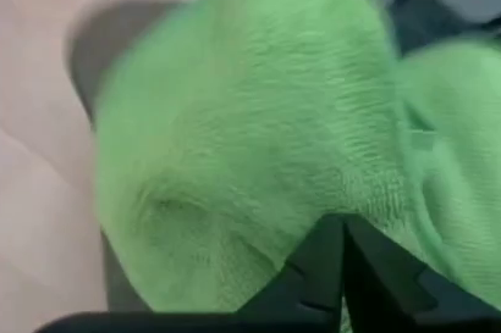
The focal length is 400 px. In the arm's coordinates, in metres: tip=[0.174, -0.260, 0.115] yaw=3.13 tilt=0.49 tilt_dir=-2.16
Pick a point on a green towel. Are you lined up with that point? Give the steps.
Green towel: at (263, 99)
Where the gripper would land: (268, 204)
Offset right in the picture ≈ -0.022 m
Offset up in the picture ≈ 0.036 m
Picture right, in the arm's axes = (cos(yaw), sin(yaw)) = (cos(3.13), sin(3.13)) = (-1.000, 0.012)
Picture up, in the arm's axes = (-sin(yaw), cos(yaw)) = (-0.012, -1.000)
Move = offset right · picture right + offset up · picture up = -0.022 · (-1.000, 0.012) + 0.036 · (-0.012, -1.000) = (0.022, -0.036) m
Goal = tip + move = (0.174, -0.260) + (0.022, -0.036) = (0.196, -0.296) m
Length of the move = √(0.022² + (-0.036)²) = 0.042 m
Lined up (within 0.02 m)? 0.042 ≥ 0.02, so no
